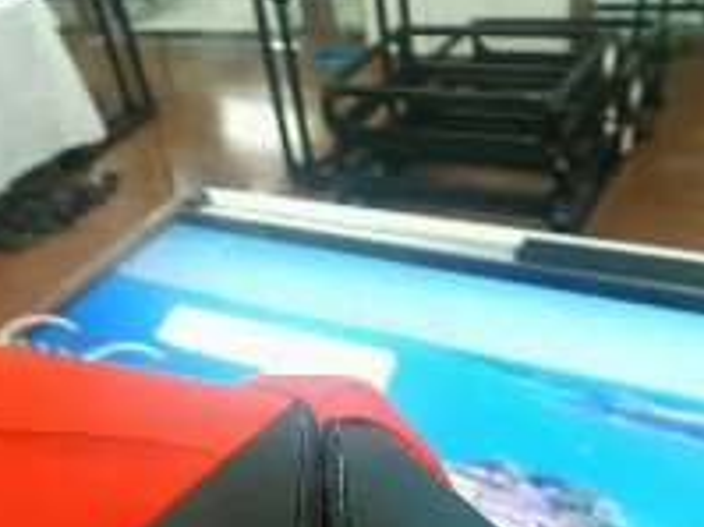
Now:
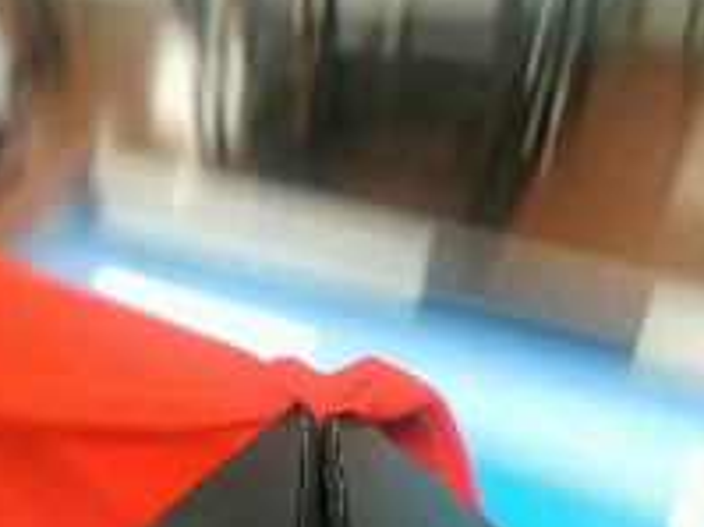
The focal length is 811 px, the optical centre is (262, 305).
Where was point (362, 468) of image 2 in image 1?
on the gripper
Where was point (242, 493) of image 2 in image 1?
on the gripper
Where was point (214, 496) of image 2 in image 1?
on the gripper
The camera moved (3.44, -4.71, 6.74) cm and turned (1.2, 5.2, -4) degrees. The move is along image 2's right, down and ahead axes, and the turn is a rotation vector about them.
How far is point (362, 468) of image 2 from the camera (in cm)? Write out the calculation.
Same point in image 1: it moves with the camera, so can't triangulate
Estimated depth ≈ 13.2 cm
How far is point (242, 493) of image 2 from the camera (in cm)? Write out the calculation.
Same point in image 1: it moves with the camera, so can't triangulate
Estimated depth ≈ 11.8 cm
